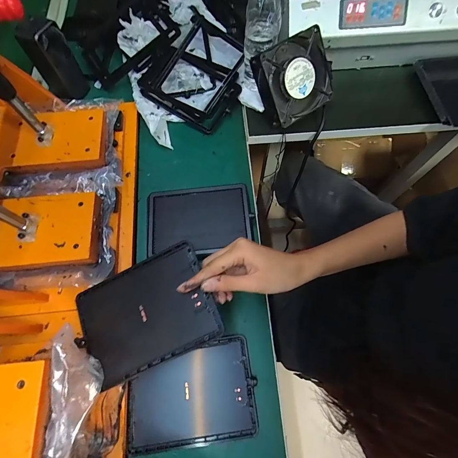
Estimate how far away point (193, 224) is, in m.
0.421
